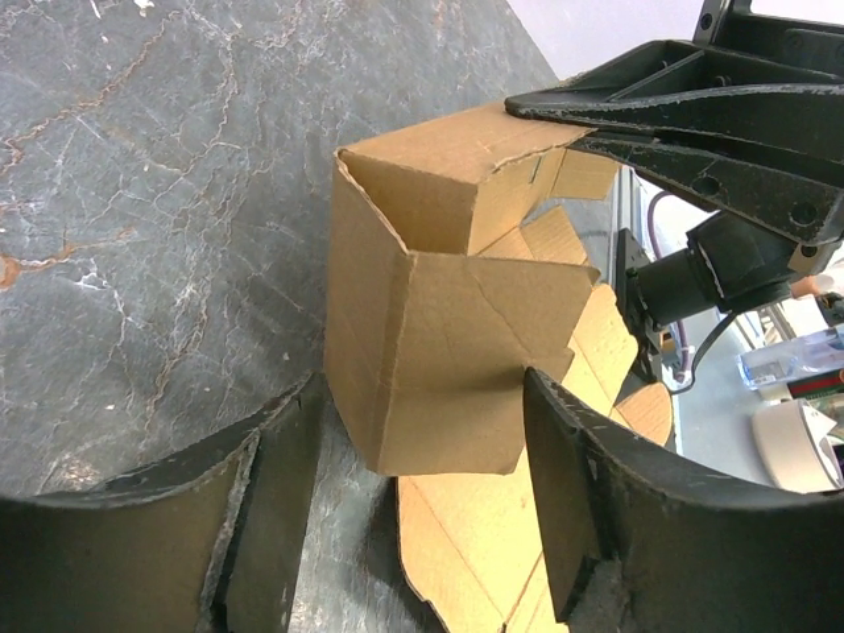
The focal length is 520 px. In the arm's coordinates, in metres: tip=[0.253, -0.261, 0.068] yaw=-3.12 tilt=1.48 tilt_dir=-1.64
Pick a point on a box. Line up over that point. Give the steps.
Box: pixel (452, 296)
Where the gripper would land: (421, 385)
Error right in the image ≈ -0.016 m (as if seen from straight overhead; perspective puts the point's pixel right of the landing spot)
Error up in the image ≈ 0.009 m
Image right, in the arm's axes = (cos(yaw), sin(yaw)) = (cos(-3.12), sin(-3.12)) = (-1.000, -0.022)
Image up, in the arm's axes = (-sin(yaw), cos(yaw)) = (0.022, -1.000)
Move = error right * image right + error up * image up = -0.016 * (-1.000, -0.022) + 0.009 * (0.022, -1.000) = (0.016, -0.009) m
New position = tip + move = (0.253, -0.261) + (0.016, -0.009) = (0.269, -0.270) m
Distance to move = sqrt(0.016^2 + (-0.009)^2) = 0.018 m
Lined up before the move (within 0.02 m)? 0.018 < 0.02, so yes
